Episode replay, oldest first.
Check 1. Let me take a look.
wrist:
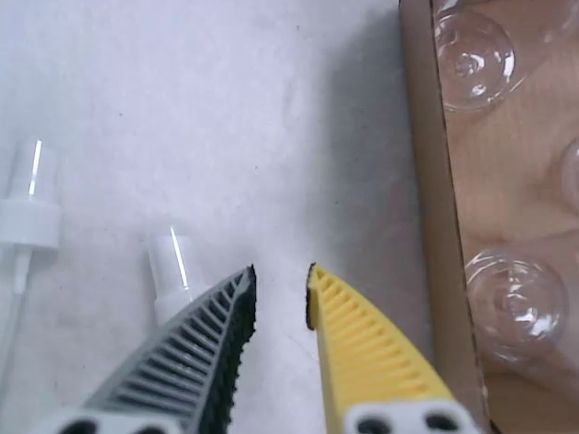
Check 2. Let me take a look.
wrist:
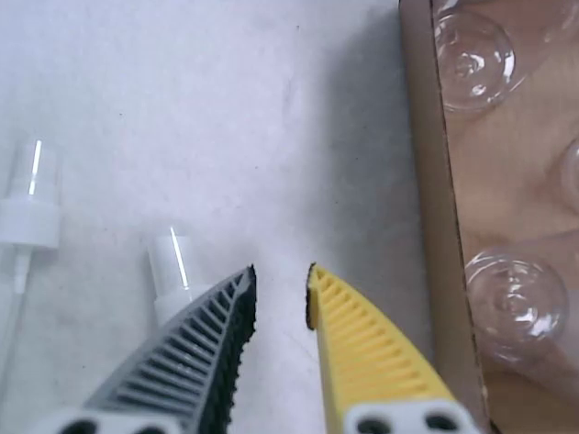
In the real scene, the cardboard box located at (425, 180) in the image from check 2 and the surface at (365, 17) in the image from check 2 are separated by eight centimetres, point to point.
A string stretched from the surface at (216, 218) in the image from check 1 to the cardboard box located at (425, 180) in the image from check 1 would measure eight centimetres.
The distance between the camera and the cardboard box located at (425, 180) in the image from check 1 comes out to fifteen centimetres.
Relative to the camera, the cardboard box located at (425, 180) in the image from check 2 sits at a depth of fifteen centimetres.
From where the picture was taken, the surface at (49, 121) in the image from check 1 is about eighteen centimetres away.
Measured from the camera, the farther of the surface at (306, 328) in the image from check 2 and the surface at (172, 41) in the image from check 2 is the surface at (172, 41) in the image from check 2.
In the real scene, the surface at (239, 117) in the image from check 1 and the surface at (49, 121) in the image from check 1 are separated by nine centimetres, point to point.
